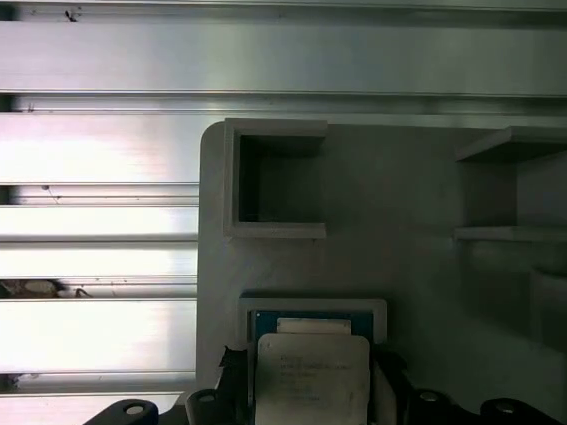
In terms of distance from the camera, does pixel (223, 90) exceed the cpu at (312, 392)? Yes
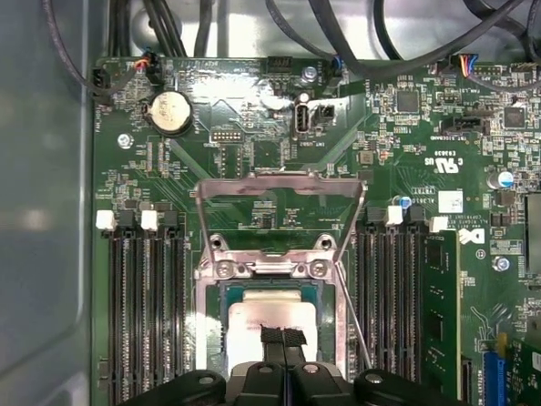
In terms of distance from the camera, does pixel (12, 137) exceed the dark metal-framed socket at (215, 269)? No
